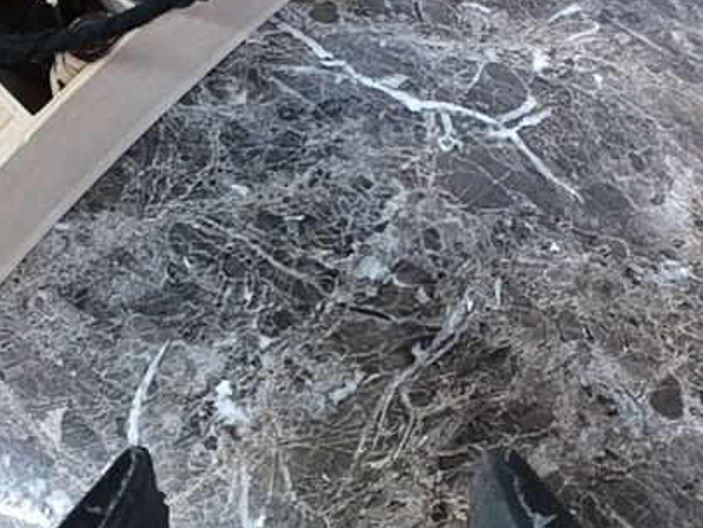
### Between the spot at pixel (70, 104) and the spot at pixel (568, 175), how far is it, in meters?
Somewhere around 0.216 m.

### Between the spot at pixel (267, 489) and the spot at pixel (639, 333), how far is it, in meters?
Somewhere around 0.160 m.

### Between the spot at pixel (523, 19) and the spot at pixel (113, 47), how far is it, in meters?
Somewhere around 0.204 m.

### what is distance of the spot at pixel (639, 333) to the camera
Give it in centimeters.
The depth is 22.3 cm.

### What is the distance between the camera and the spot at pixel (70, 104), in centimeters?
Somewhere near 21.9 cm.

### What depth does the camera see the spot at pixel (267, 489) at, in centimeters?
The camera is 21.3 cm from the spot at pixel (267, 489).

